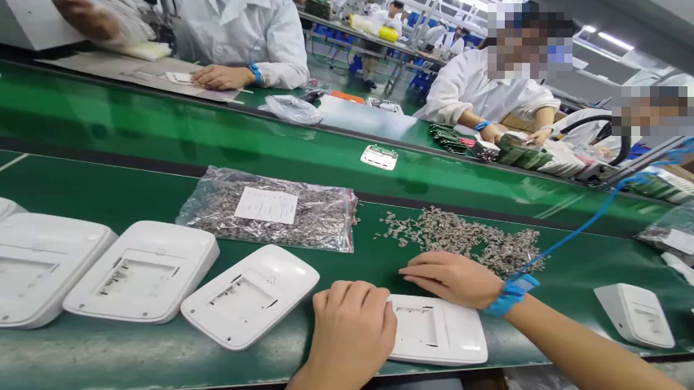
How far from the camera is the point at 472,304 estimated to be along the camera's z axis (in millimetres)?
289

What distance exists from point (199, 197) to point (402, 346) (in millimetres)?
381

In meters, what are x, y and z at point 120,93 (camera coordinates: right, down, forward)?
(-0.610, -0.355, 0.778)

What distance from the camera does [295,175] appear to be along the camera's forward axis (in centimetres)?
133.3

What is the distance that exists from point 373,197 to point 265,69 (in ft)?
2.168

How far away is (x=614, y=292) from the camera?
0.444 metres

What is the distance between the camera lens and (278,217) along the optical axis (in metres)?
0.384

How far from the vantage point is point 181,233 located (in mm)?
299

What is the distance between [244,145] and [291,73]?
0.498 meters

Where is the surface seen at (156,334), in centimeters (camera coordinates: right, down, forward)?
(-18.9, 18.4, 24.7)

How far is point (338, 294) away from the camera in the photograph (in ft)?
0.888

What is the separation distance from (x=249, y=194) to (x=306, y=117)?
41.5cm

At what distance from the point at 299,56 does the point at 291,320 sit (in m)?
1.067

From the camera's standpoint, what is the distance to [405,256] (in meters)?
0.424

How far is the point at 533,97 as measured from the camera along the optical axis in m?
1.100

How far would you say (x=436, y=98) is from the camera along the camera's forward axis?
103.8cm

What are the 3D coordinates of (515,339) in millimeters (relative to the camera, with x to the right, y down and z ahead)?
(242, 274, 325)
